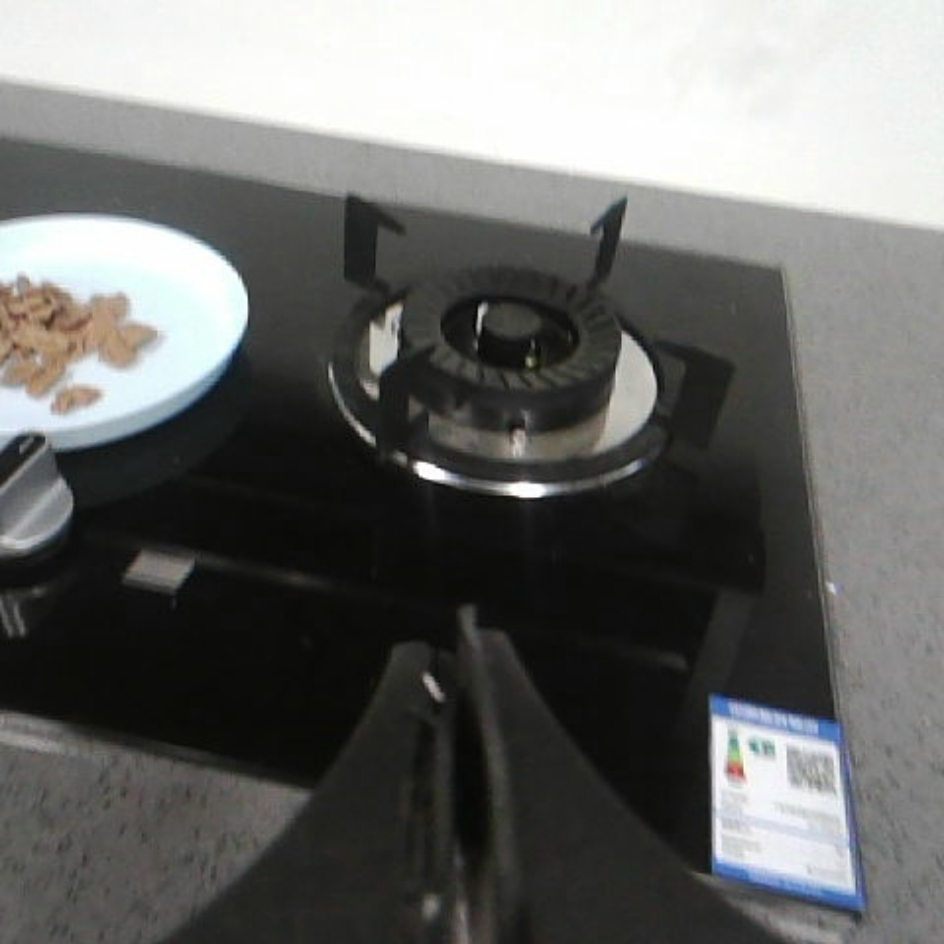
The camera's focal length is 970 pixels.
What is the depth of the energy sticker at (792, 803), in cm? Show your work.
Real size ≈ 4.7 cm
Endpoints: (711, 805), (851, 803)
Size in the image = √((851 - 711)² + (805 - 803)²) = 140 px
Depth = focal length × real size / size in the image = 970 × 4.7 / 140 = 32.6 cm
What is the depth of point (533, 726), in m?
0.084
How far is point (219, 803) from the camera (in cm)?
31.5
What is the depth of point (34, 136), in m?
0.681
